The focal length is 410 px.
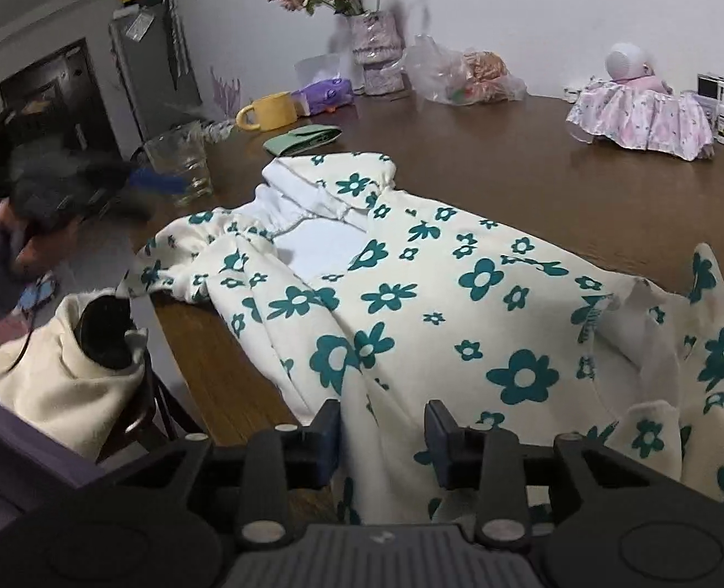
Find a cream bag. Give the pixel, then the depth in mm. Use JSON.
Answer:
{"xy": [66, 374], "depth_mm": 594}

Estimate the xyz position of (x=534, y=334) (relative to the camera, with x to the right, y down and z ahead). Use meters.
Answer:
(0.082, 0.019, 0.183)

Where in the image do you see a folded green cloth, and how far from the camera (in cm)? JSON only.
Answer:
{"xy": [303, 139], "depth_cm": 62.4}

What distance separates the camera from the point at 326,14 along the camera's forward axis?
1.200 metres

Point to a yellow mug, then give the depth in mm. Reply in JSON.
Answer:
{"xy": [269, 111], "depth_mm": 897}

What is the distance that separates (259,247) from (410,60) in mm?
694

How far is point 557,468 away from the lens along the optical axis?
76 millimetres

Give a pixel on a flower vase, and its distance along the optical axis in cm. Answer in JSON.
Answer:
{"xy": [377, 49], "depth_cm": 96.7}

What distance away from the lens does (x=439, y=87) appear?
75.4 cm

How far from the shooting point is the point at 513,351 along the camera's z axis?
18.3cm

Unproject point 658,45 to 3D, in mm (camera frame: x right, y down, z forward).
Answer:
(496, -440, 471)

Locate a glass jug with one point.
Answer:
(180, 164)

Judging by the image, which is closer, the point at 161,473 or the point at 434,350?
the point at 161,473

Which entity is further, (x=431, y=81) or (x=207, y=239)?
(x=431, y=81)

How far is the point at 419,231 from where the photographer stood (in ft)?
0.946

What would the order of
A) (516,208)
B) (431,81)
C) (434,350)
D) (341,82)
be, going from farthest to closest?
(341,82) → (431,81) → (516,208) → (434,350)

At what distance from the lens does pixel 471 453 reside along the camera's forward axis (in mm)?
93

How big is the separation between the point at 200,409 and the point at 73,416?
0.573 metres

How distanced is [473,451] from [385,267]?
18.6cm

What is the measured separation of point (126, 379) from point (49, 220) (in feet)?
1.562

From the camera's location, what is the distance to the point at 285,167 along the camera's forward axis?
0.397m

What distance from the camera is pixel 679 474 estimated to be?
0.309ft

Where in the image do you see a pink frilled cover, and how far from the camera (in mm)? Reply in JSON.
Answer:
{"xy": [644, 116], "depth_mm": 378}
